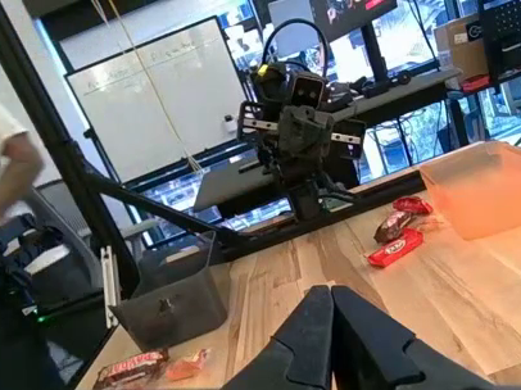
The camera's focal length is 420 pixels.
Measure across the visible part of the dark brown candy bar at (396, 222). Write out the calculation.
Real size ≈ 6.5 cm
Edge pixels: (378, 241), (408, 211)
Size in pixels = √((408 - 378)² + (241 - 211)²) = 42 px
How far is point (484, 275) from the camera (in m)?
0.443
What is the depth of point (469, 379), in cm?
6.1
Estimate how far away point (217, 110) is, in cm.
311.3
